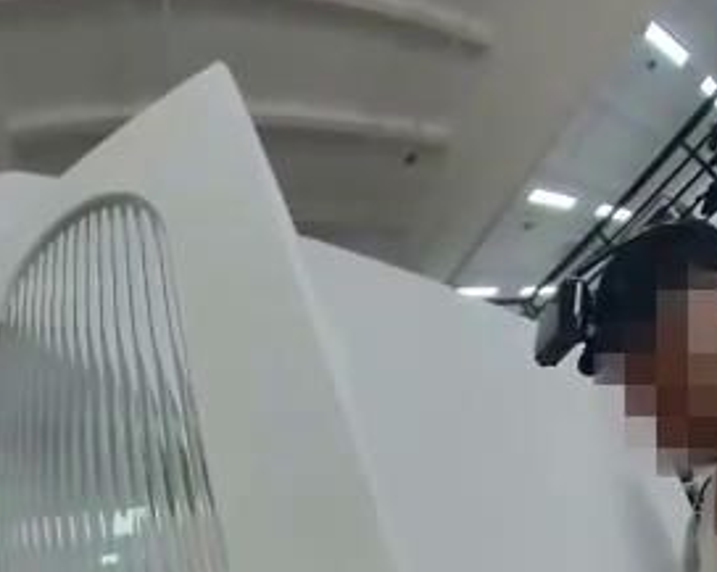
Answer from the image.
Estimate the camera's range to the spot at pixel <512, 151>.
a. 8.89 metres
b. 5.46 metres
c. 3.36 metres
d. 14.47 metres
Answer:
b. 5.46 metres
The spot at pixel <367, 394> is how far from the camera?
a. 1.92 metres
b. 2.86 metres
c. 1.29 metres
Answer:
c. 1.29 metres
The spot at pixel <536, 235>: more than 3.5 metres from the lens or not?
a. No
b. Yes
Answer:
b. Yes
